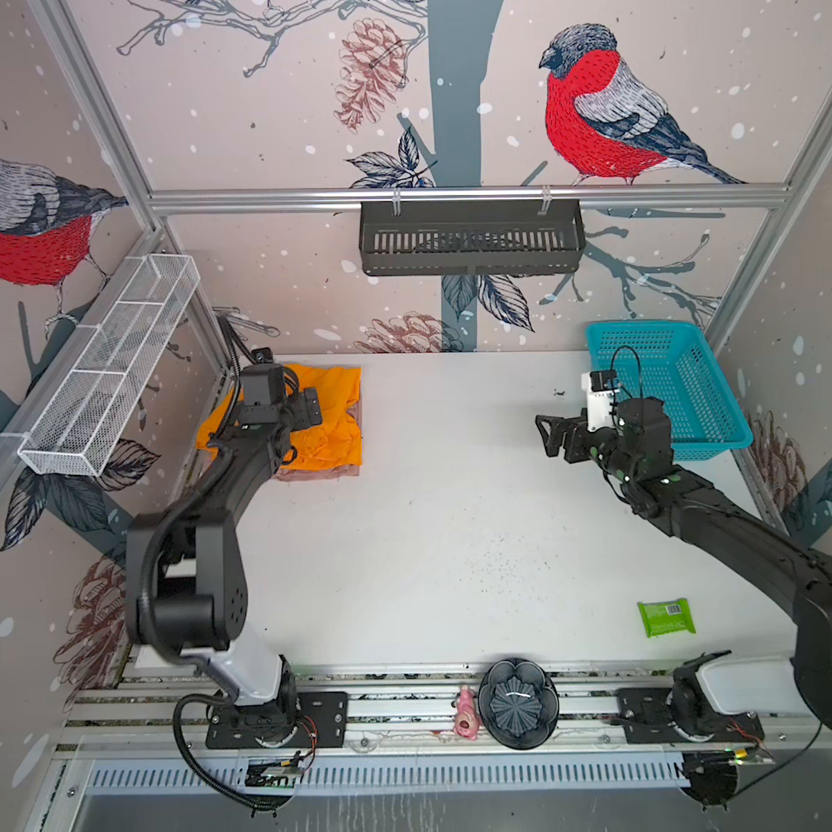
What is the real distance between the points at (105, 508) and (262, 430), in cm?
39.2
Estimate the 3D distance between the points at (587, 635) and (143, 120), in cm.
114.7
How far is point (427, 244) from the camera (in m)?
1.066
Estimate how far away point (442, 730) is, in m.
0.737
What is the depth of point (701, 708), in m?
0.653
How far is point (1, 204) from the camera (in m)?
0.663
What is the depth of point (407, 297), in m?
1.144
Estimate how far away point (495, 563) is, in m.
0.900
